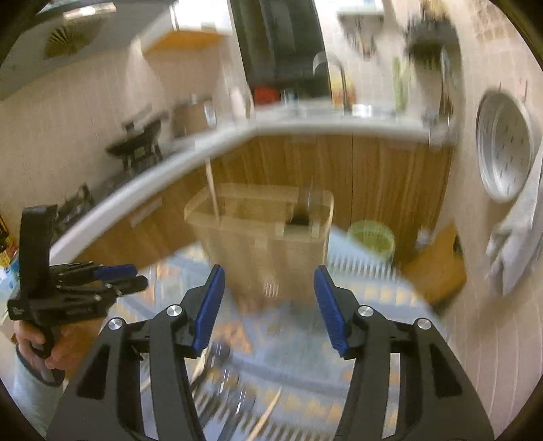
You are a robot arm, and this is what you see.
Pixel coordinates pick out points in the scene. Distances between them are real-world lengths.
I'm wondering how far the spot at [323, 60] is from the spot at [182, 155].
Answer: 103.3 cm
Depth-wise, the spot at [350, 248] or the spot at [111, 180]: which comes first?
Answer: the spot at [350, 248]
How far is the spot at [168, 120] from where the picture was taken?
Answer: 114.5 cm
Determine the distance from the spot at [168, 120] to the spot at [350, 248].
Answer: 134.1 cm
Is the spot at [323, 60] nearer to the camera than the spot at [182, 155], or the other way round?
Answer: the spot at [182, 155]
what depth is the spot at [170, 115] at
Answer: 115.0 cm
Please tell me the depth of the spot at [269, 357] as seen from the camera.
Answer: 24.0 cm
